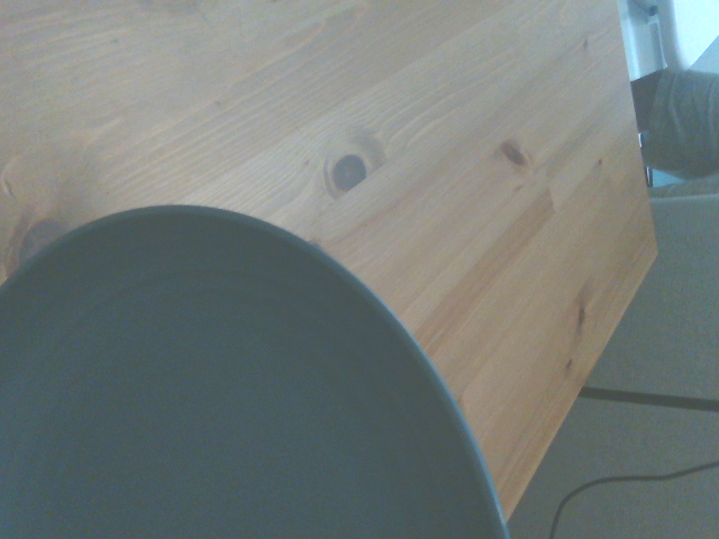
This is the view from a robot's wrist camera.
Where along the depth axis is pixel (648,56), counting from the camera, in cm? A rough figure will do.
The depth is 223 centimeters.
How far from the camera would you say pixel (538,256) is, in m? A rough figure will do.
That's 0.61 meters.
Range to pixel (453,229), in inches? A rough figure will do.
Its depth is about 20 inches.
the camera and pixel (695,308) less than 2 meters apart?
yes
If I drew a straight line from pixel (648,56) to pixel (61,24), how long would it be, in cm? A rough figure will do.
~231 centimeters
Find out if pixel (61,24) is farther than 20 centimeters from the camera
yes
